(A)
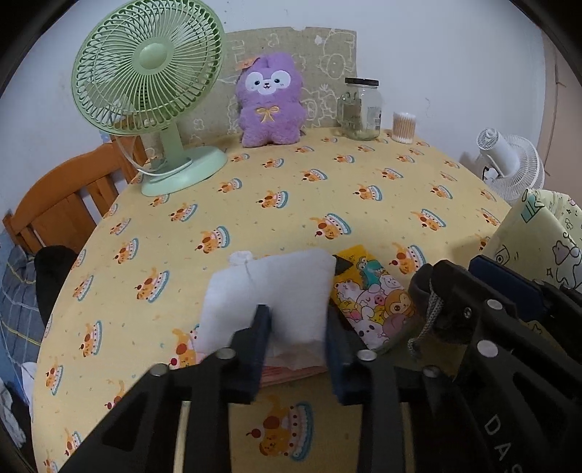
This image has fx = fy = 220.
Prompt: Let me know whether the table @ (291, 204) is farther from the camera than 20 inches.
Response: No.

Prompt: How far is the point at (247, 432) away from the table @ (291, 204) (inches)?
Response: Around 8.8 inches.

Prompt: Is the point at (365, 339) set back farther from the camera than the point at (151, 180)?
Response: No.

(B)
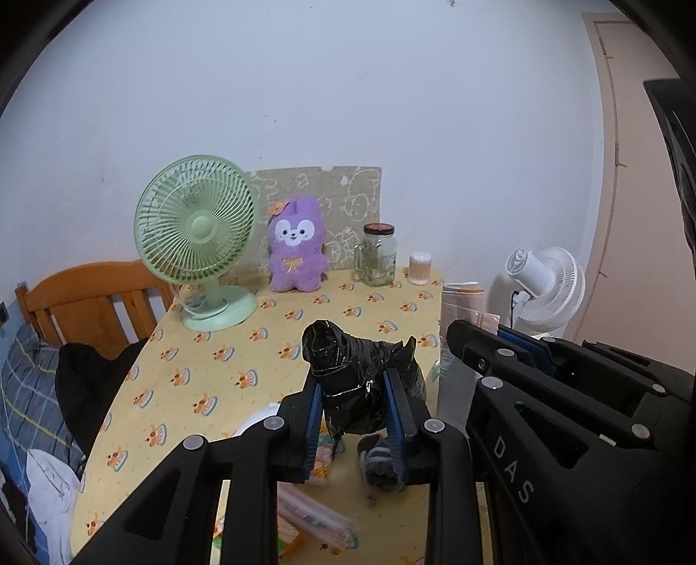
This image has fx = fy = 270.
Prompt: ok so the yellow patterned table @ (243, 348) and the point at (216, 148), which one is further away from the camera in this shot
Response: The point at (216, 148).

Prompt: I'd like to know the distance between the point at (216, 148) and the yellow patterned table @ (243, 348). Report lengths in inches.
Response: Around 19.1 inches.

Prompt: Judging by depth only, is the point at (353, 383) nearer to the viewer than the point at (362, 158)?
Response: Yes.

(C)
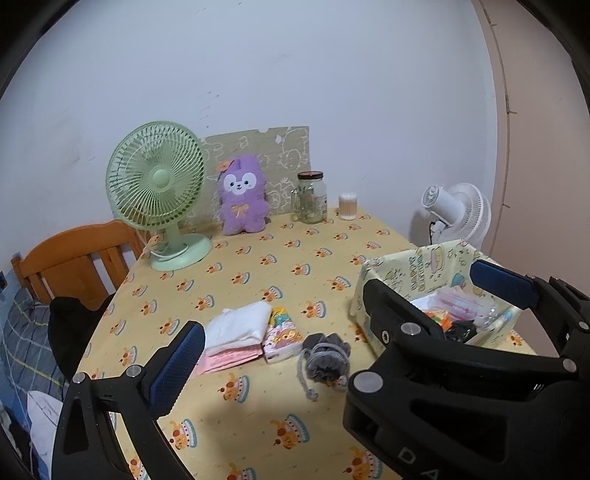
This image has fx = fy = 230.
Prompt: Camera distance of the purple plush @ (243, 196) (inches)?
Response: Around 22.6 inches.

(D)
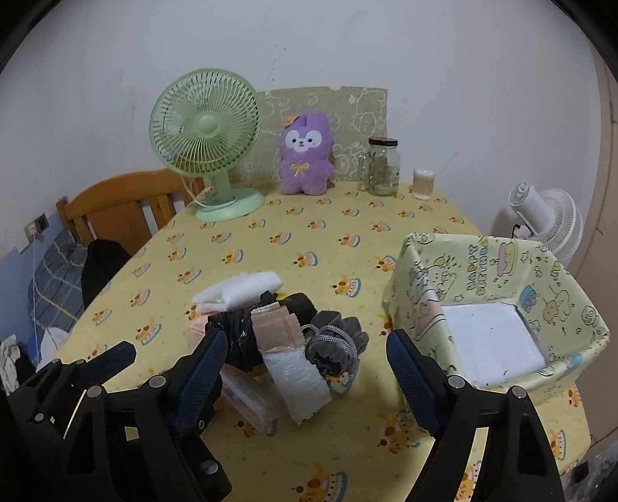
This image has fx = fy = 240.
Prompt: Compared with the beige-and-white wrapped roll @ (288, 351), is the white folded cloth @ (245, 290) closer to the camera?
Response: No.

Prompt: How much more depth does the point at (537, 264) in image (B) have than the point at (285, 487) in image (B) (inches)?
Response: Around 17.3 inches.

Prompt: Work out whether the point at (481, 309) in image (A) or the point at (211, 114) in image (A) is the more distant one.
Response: The point at (211, 114) in image (A).

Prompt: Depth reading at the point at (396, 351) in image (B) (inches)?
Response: Around 5.2 inches.

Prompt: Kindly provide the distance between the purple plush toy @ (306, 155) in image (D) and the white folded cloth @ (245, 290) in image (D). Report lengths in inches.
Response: Around 17.1 inches.

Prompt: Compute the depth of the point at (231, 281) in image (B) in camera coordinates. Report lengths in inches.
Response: Around 25.7 inches.

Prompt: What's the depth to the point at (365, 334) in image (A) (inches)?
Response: Around 4.5 inches.

